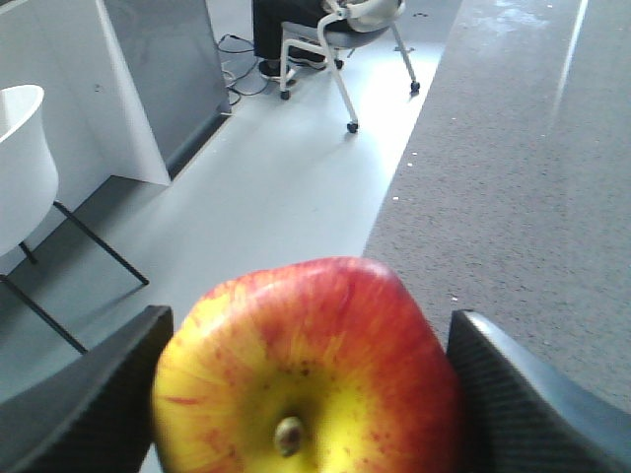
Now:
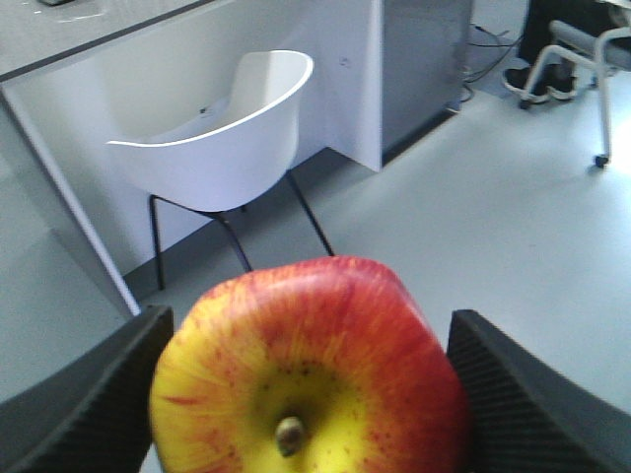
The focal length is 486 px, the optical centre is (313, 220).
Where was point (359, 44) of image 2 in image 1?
[104, 69]
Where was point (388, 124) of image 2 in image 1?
[163, 138]
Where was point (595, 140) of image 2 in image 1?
[344, 111]
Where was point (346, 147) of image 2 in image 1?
[129, 170]
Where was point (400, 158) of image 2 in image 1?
[188, 167]
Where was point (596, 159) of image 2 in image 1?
[348, 126]
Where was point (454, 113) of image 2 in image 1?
[227, 116]
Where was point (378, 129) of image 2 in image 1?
[153, 145]
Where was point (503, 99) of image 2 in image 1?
[267, 94]
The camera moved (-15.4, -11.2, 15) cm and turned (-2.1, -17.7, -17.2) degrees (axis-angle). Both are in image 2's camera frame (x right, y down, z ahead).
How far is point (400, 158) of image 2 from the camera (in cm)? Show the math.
Same point in image 1: (188, 167)
Lens distortion: small
Without the rotation = (188, 167) rotated by (2.1, 17.7, 17.2) degrees = (362, 139)
Disparity in x = 362 - 400 = -38 px
Pixels from centre = 362 - 313 = 49 px
Depth = (focal length * move right - pixels from centre * move ahead) / disparity = (486 * (-15.4) - 49 * 15) / (-38) = (-7484.4 - 735) / (-38) = -8219.4 / (-38) = 216.3 cm
